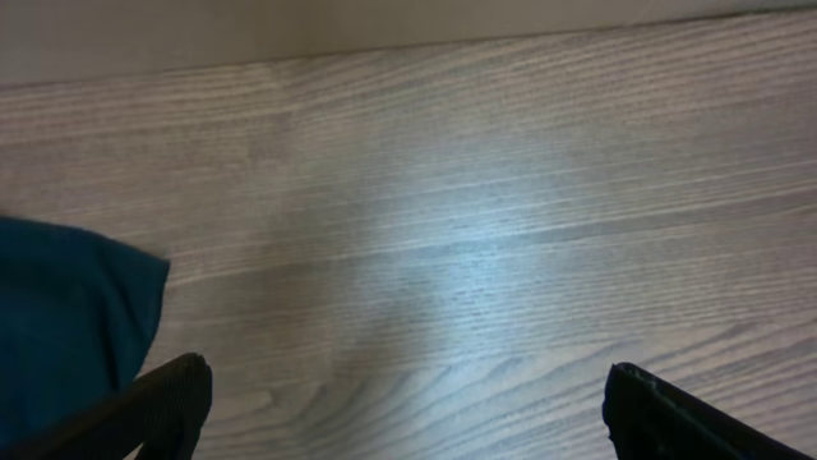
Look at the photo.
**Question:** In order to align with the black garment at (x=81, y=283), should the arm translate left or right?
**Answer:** Should be left.

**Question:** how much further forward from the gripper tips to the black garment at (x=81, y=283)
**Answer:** Estimated 6.9 inches.

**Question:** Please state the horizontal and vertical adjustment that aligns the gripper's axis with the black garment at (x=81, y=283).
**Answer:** Move 9.2 inches left and 3.5 inches down.

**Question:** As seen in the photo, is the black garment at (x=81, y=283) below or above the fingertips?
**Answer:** In the photo, the black garment at (x=81, y=283) is above the fingertips.

